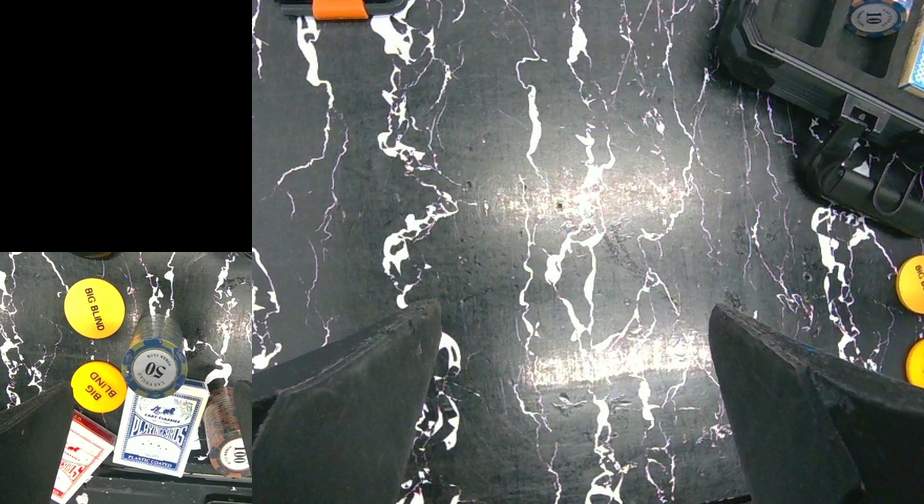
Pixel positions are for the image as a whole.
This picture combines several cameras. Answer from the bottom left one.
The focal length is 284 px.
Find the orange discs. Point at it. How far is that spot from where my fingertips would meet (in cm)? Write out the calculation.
Where the fingertips would meet: at (154, 386), depth ≈ 14.9 cm
Orange discs: at (93, 308), depth ≈ 22.3 cm
Ahead = object depth − fingertip depth = 22.3 − 14.9 = 7.4 cm
Right of the fingertips ≈ -4.9 cm
Down from the fingertips ≈ -5.2 cm
Straight-line distance = √(ahead² + right² + down²) = √(7.4² + (-4.9)² + (-5.2)²) = 10.3 cm
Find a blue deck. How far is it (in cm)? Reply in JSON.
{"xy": [162, 429], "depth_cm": 24.2}
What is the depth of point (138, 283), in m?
0.219
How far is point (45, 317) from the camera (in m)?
0.231
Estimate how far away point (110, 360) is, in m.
0.242
